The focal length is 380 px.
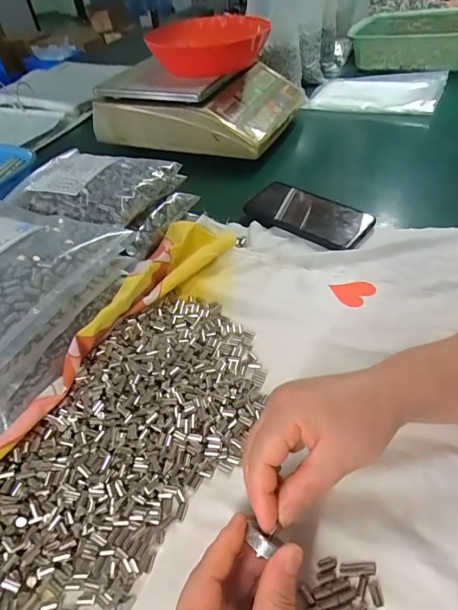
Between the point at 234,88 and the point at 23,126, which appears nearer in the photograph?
the point at 234,88

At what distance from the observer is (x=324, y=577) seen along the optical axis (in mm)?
231

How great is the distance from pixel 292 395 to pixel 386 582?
12.8cm

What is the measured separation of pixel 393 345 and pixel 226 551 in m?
0.238

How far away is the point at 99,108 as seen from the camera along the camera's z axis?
2.201ft

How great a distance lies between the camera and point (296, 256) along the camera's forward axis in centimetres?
45.2

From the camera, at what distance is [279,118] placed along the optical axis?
2.206 feet

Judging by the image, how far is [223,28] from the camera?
0.689 metres

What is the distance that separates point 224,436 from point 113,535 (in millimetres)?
102

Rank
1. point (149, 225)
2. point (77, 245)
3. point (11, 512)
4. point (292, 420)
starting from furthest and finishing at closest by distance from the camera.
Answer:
point (149, 225), point (77, 245), point (11, 512), point (292, 420)

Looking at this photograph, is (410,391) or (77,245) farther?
(77,245)

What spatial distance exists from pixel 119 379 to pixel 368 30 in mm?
970

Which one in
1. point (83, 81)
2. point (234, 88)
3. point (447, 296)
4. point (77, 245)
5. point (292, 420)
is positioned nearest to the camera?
point (292, 420)

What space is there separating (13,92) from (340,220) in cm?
82.8

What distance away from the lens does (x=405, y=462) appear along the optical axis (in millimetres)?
274

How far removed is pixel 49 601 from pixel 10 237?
27.9 cm

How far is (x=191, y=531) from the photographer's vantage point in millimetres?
262

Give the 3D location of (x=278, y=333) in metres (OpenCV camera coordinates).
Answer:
(0.049, 0.029, 0.371)

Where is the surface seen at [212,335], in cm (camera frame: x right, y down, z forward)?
(-1.6, 3.0, 37.9)

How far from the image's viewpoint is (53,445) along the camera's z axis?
29.5 cm

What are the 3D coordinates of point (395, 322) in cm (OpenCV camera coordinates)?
(16.4, 1.8, 37.3)

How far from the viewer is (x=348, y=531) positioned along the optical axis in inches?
9.69

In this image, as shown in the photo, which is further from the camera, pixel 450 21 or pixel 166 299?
pixel 450 21
